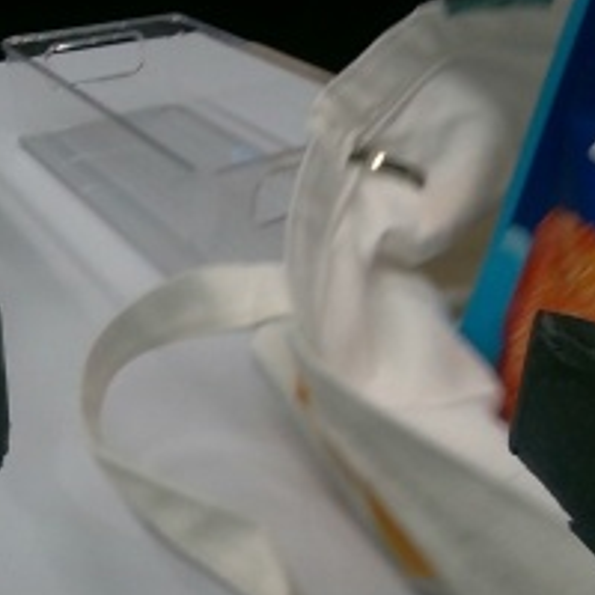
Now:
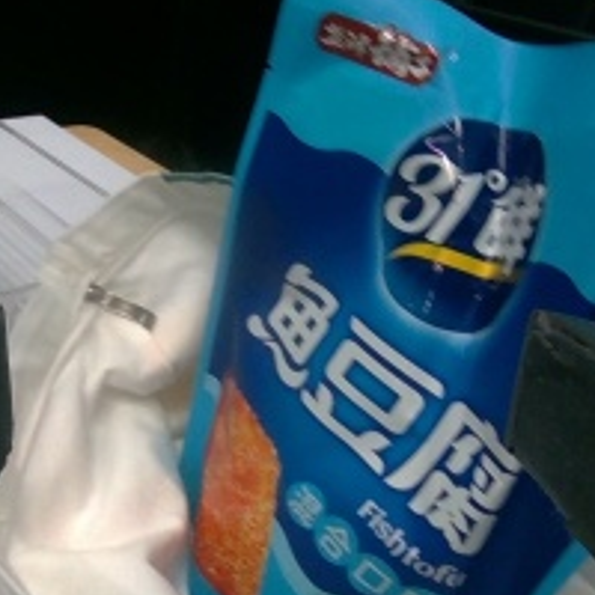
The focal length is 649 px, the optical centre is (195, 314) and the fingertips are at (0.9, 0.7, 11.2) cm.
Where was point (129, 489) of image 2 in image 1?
[427, 354]
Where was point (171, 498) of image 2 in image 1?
[474, 366]
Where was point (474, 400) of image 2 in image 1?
out of view
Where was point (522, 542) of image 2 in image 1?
out of view
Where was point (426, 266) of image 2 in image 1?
out of view
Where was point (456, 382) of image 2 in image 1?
out of view
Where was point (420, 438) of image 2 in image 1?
out of view
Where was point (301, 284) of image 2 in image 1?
out of view
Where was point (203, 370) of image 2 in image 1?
[503, 224]
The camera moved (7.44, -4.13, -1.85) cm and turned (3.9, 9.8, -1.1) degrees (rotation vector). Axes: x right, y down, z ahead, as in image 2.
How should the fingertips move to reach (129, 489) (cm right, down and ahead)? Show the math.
In image 1: (427, 354)
Lens distortion: small
Without the rotation = (427, 354) rotated by (-3.9, -9.8, 1.1) degrees = (308, 399)
Shift in x = 308 - 129 = 179 px
Pixels from centre = 308 - 195 = 113 px
Depth = (focal length × move right - pixels from centre × move ahead) / shift = (649 × 7.44 - 113 × (-1.85)) / 179 = (4828.56 - (-209.05)) / 179 = 5037.61 / 179 = 28.1 cm
Right of the camera = (x - centre x) × depth / focal length = (129 - 195) × 28.1 / 649 = -2.9 cm
Down from the camera = (y - centre y) × depth / focal length = (489 - 314) × 28.1 / 649 = 7.6 cm
From the fingertips = (right, down, depth) - fingertips = (-2.9, 7.6, 28.1) - (0.9, 0.7, 11.2) = (-3.8, 6.9, 16.9) cm
Between the fingers? no
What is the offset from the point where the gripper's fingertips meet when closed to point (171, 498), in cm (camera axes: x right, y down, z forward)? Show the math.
In image 1: (474, 366)
Lens distortion: small
Without the rotation = (474, 366) rotated by (-3.9, -9.8, 1.1) degrees = (351, 411)
Shift in x = 351 - 171 = 180 px
Pixels from centre = 351 - 195 = 156 px
Depth = (focal length × move right - pixels from centre × move ahead) / shift = (649 × 7.44 - 156 × (-1.85)) / 180 = (4828.56 - (-288.6)) / 180 = 5117.16 / 180 = 28.4 cm
Right of the camera = (x - centre x) × depth / focal length = (171 - 195) × 28.4 / 649 = -1.1 cm
Down from the camera = (y - centre y) × depth / focal length = (498 - 314) × 28.4 / 649 = 8.1 cm
From the fingertips = (right, down, depth) - fingertips = (-1.1, 8.1, 28.4) - (0.9, 0.7, 11.2) = (-2.0, 7.4, 17.2) cm
Between the fingers? no
